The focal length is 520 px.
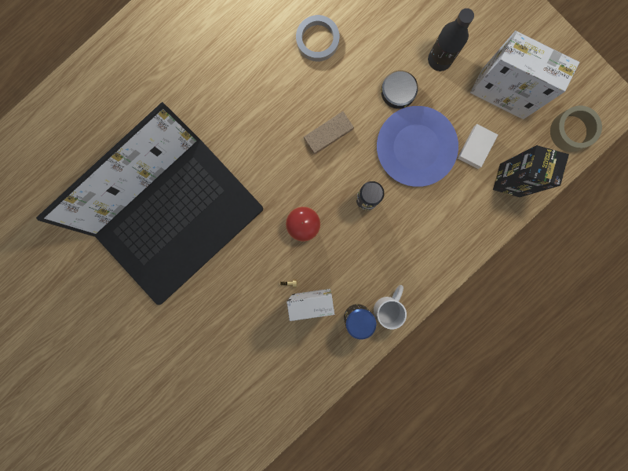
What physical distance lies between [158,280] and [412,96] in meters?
0.74

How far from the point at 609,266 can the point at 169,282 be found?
1628 millimetres

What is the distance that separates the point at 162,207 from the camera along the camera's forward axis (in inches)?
49.09

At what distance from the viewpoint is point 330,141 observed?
1237 mm

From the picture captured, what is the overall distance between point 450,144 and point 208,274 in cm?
66.1

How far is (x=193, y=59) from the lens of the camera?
1.27 meters

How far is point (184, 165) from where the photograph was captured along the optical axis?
125.1cm

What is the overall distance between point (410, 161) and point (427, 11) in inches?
14.65

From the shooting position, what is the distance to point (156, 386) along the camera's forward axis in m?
1.25

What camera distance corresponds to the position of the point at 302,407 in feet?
4.06

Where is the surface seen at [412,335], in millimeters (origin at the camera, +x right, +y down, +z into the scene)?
(373, 379, 1960)

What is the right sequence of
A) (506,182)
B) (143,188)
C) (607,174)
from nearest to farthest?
(506,182), (143,188), (607,174)

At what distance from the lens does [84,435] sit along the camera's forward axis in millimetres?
1243

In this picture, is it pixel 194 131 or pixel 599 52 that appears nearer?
pixel 194 131

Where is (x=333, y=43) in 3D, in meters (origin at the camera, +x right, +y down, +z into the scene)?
(0.046, -0.461, 1.244)

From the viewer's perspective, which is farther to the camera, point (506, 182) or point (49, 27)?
point (49, 27)

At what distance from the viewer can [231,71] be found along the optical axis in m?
1.27

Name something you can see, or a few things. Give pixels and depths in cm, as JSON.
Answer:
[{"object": "box", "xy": [328, 133], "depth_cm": 123.8}, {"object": "bottle", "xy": [450, 41], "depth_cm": 110.7}]
